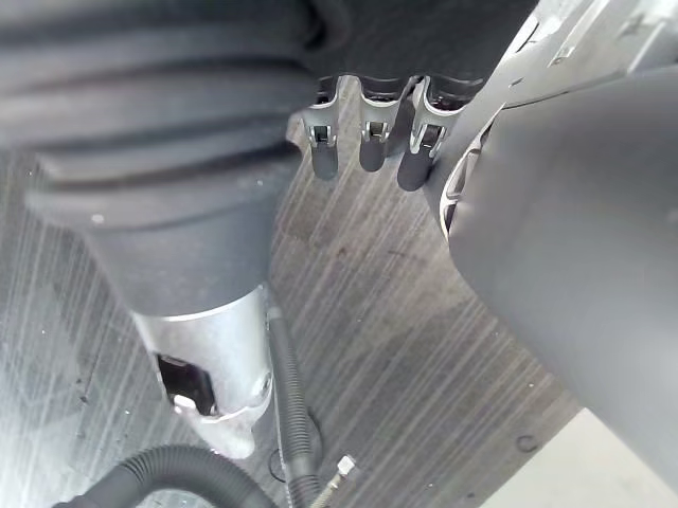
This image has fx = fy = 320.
### Can you see whether the spot at (311,182) or the spot at (621,20) is farther from the camera?
spot at (311,182)

### Does the floor @ (350,319) or the spot at (656,105) sit farther from the camera?
floor @ (350,319)

### What distance is the spot at (135,298) from the camera at? Report lengths in centimetres. Round it. Number only.
5

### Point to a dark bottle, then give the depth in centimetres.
No dark bottle visible

